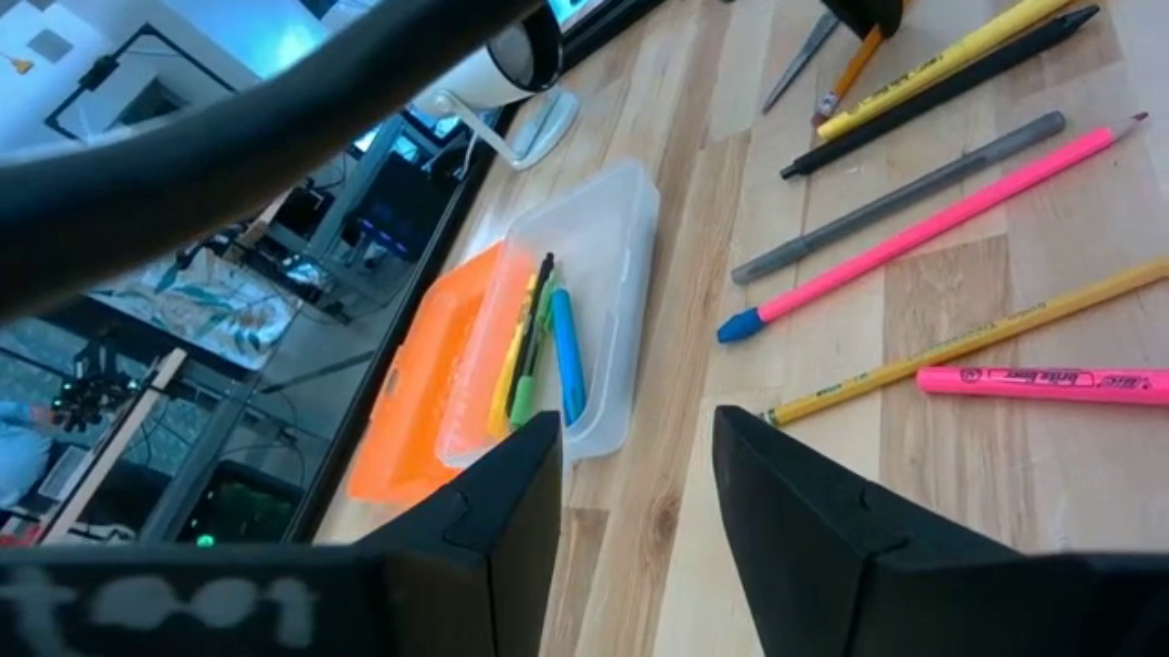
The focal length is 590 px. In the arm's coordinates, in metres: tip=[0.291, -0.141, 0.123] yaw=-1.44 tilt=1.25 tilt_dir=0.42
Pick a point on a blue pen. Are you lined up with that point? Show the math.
Blue pen: pixel (561, 331)
Where the gripper would land, going straight down: (906, 634)
Error right in the picture ≈ -0.138 m
Error up in the picture ≈ 0.213 m
Picture right, in the arm's axes = (cos(yaw), sin(yaw)) = (cos(-1.44), sin(-1.44)) = (0.130, -0.991)
Picture up, in the arm's axes = (-sin(yaw), cos(yaw)) = (0.991, 0.130)
Move = error right * picture right + error up * picture up = -0.138 * (0.130, -0.991) + 0.213 * (0.991, 0.130) = (0.193, 0.164) m
New position = tip + move = (0.291, -0.141) + (0.193, 0.164) = (0.484, 0.023) m
Distance to move = sqrt(0.193^2 + 0.164^2) = 0.253 m
Lined up (within 0.02 m)? 0.253 >= 0.02, so no
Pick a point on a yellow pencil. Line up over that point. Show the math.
Yellow pencil: pixel (989, 334)
Where the gripper would land, going straight down: (906, 634)
Error right in the picture ≈ 0.065 m
Error up in the picture ≈ 0.085 m
Picture right, in the arm's axes = (cos(yaw), sin(yaw)) = (cos(-1.44), sin(-1.44)) = (0.130, -0.991)
Picture up, in the arm's axes = (-sin(yaw), cos(yaw)) = (0.991, 0.130)
Move = error right * picture right + error up * picture up = 0.065 * (0.130, -0.991) + 0.085 * (0.991, 0.130) = (0.093, -0.053) m
New position = tip + move = (0.291, -0.141) + (0.093, -0.053) = (0.384, -0.194) m
Distance to move = sqrt(0.093^2 + (-0.053)^2) = 0.107 m
Lined up to begin with (within 0.02 m)? 0.107 >= 0.02, so no
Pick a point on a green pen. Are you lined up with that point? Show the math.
Green pen: pixel (525, 389)
Where the gripper would land, going straight down: (906, 634)
Error right in the picture ≈ -0.173 m
Error up in the picture ≈ 0.185 m
Picture right, in the arm's axes = (cos(yaw), sin(yaw)) = (cos(-1.44), sin(-1.44)) = (0.130, -0.991)
Picture up, in the arm's axes = (-sin(yaw), cos(yaw)) = (0.991, 0.130)
Move = error right * picture right + error up * picture up = -0.173 * (0.130, -0.991) + 0.185 * (0.991, 0.130) = (0.161, 0.195) m
New position = tip + move = (0.291, -0.141) + (0.161, 0.195) = (0.452, 0.054) m
Distance to move = sqrt(0.161^2 + 0.195^2) = 0.253 m
Lined up (within 0.02 m)? 0.253 >= 0.02, so no
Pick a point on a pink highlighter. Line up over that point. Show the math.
Pink highlighter: pixel (1102, 385)
Where the gripper would land, going straight down: (906, 634)
Error right in the picture ≈ 0.081 m
Error up in the picture ≈ 0.050 m
Picture right, in the arm's axes = (cos(yaw), sin(yaw)) = (cos(-1.44), sin(-1.44)) = (0.130, -0.991)
Picture up, in the arm's axes = (-sin(yaw), cos(yaw)) = (0.991, 0.130)
Move = error right * picture right + error up * picture up = 0.081 * (0.130, -0.991) + 0.050 * (0.991, 0.130) = (0.060, -0.074) m
New position = tip + move = (0.291, -0.141) + (0.060, -0.074) = (0.351, -0.215) m
Distance to move = sqrt(0.060^2 + (-0.074)^2) = 0.095 m
Lined up to begin with (within 0.02 m)? 0.095 >= 0.02, so no
